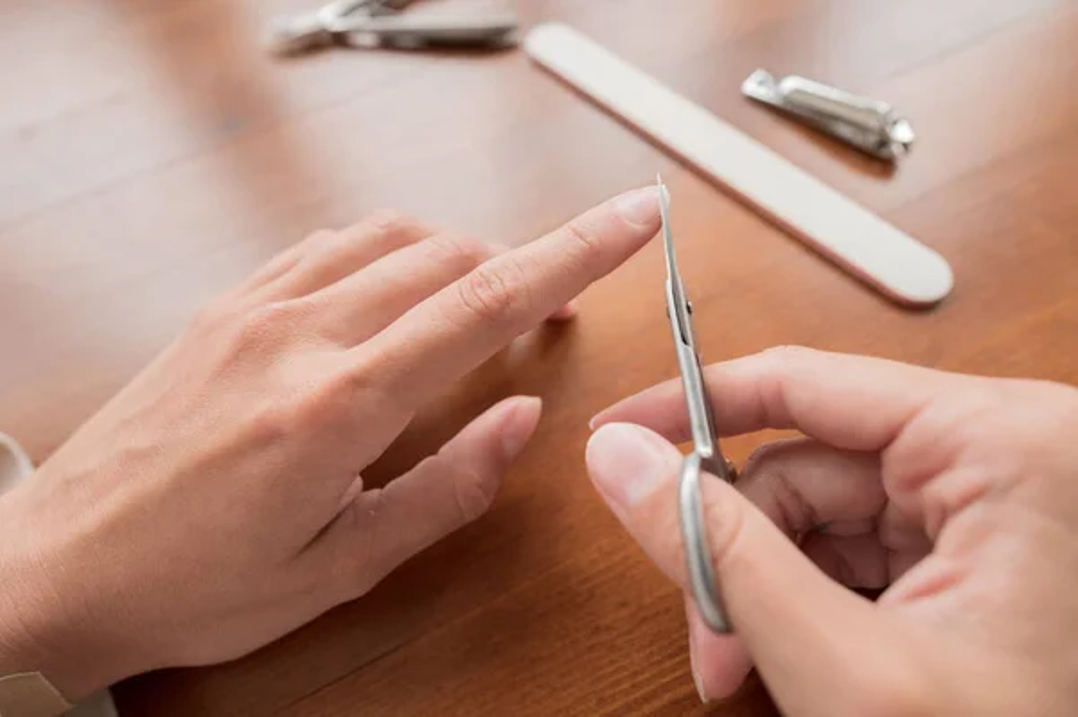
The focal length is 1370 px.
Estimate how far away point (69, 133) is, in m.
0.469
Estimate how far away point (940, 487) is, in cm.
27.9
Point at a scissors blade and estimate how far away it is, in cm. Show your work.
Position in the image: (672, 272)
Edge pixels: (658, 175), (683, 344)
Span in pixels = sqrt((683 - 658)^2 + (344 - 175)^2) = 171 px
Real span: about 3.7 cm
Distance = focal length * real span / span in pixels = 1370 * 3.7 / 171 = 29.6 cm
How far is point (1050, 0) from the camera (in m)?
0.445
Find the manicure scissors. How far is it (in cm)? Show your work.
Position in the image: (701, 439)
Edge pixels: (662, 180), (712, 629)
Span in pixels = sqrt((712 - 662)^2 + (629 - 180)^2) = 452 px
Real span: about 8.8 cm
Distance = focal length * real span / span in pixels = 1370 * 8.8 / 452 = 26.7 cm
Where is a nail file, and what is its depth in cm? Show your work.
Position in the image: (748, 171)
Edge pixels: (532, 31), (945, 293)
Span in pixels = sqrt((945 - 532)^2 + (293 - 31)^2) = 489 px
Real span: about 14.3 cm
Distance = focal length * real span / span in pixels = 1370 * 14.3 / 489 = 40.1 cm
